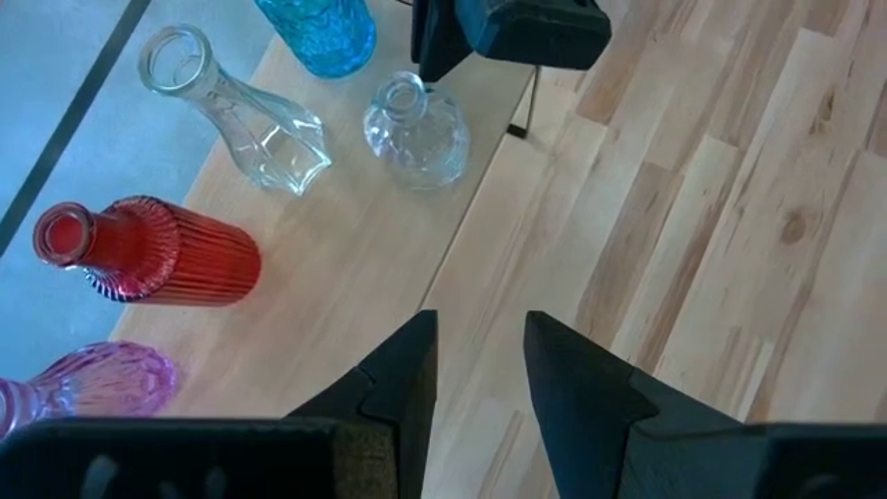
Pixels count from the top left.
If something were placed exactly halfway between the pink vase near 83,381 and the teal-blue vase near 319,28, would it appear to the left of the pink vase near 83,381? Answer: no
Suppose the pink vase near 83,381 stays put and the teal-blue vase near 319,28 gets nudged toward it. Seen from the camera, does the teal-blue vase near 319,28 slide left or right? Answer: left
From the camera's view, which side of the red vase near 146,250, right or left, is nearer to the gripper? Answer: right
If the image were rotated by two quarter turns, would the red vase near 146,250 sit on the right or left? Answer: right
